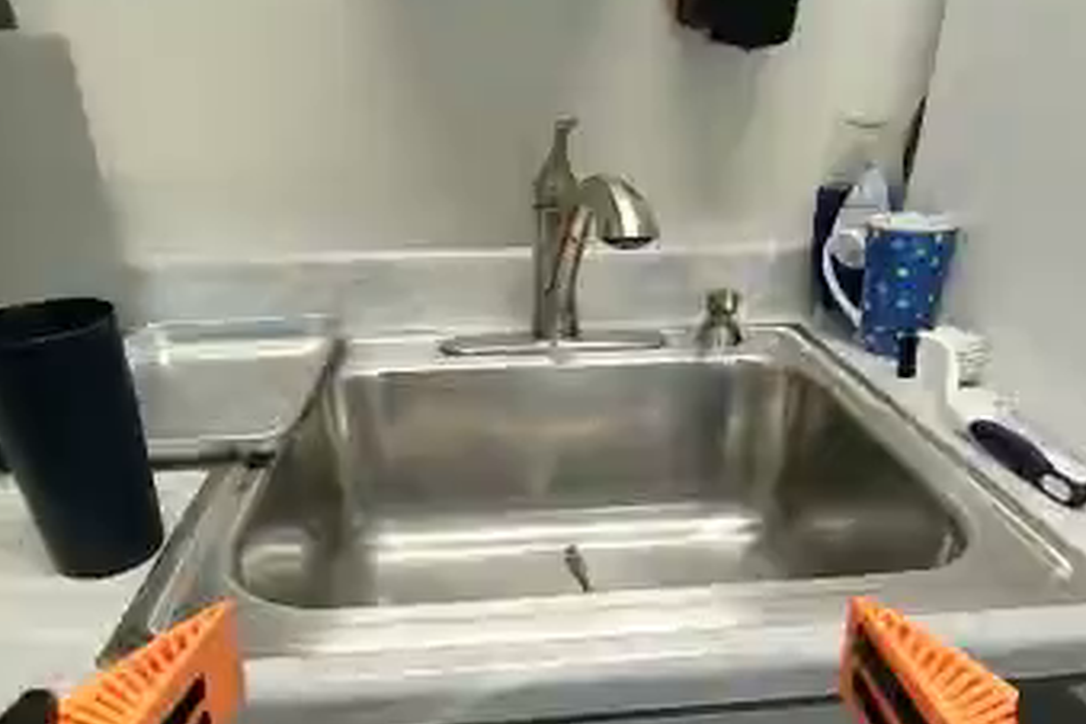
Query: Could you tell me how long the dark cup is in the real world? No need to be exact.
Result: close to 0.19 metres
Query: Any idea how far the sink is from the dark cup? No need to be exact.
Result: Roughly 0.56 metres in a straight line.
Query: Which is closer to the camera if you compare the dark cup and the sink?
Result: That would be the dark cup.
